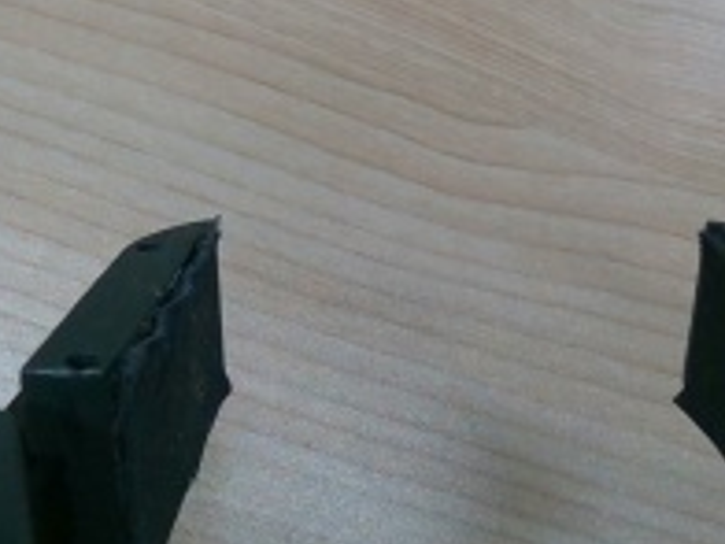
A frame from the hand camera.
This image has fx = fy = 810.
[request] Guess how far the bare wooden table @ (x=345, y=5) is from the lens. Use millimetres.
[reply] 169
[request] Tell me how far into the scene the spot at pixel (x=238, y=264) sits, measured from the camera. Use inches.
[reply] 5.4
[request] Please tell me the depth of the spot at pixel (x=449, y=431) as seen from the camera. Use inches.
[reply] 5.1
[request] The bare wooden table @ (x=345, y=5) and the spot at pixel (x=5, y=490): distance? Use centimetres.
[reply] 13.2
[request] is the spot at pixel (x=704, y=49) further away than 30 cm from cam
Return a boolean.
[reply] false
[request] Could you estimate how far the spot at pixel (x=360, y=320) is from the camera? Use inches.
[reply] 5.4
